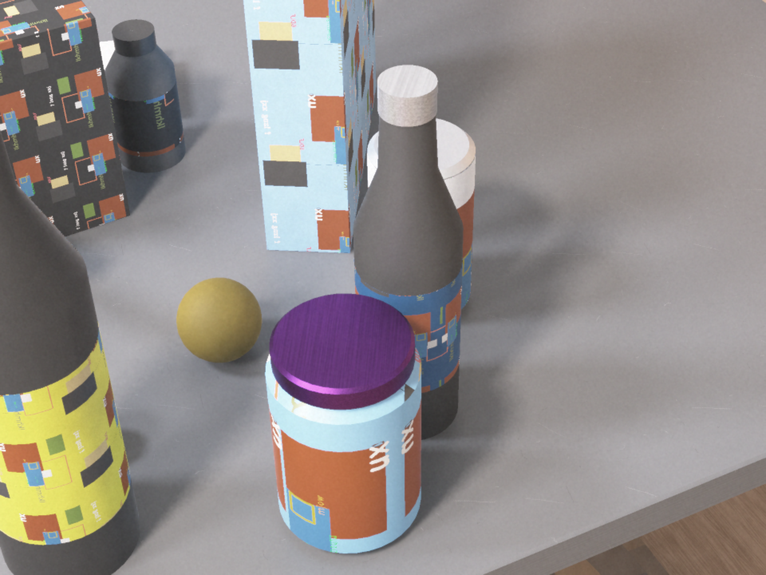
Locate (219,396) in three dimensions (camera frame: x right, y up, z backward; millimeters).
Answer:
(-101, -67, -824)

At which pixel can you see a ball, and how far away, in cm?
[219,319], 81.1 cm

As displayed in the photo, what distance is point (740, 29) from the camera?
1.143m

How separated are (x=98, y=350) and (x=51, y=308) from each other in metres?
0.052

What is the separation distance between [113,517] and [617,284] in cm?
37.6

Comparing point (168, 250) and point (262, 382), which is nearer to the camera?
point (262, 382)

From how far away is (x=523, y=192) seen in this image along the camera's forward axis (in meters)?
0.975

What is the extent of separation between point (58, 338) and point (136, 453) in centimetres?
19.4

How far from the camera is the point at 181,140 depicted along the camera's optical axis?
100.6 centimetres

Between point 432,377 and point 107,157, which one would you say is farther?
point 107,157

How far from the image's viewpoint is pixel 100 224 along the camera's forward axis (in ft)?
3.127

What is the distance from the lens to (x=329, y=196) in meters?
0.895

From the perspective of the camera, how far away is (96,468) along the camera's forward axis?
67.5 centimetres

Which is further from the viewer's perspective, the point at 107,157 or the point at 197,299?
the point at 107,157

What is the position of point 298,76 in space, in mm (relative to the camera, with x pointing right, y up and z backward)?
(-53, 132, -834)

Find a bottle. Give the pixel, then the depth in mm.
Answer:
(414,237), 698 mm

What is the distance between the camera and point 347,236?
916mm

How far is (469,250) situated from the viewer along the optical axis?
2.793 ft

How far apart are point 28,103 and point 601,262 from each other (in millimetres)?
396
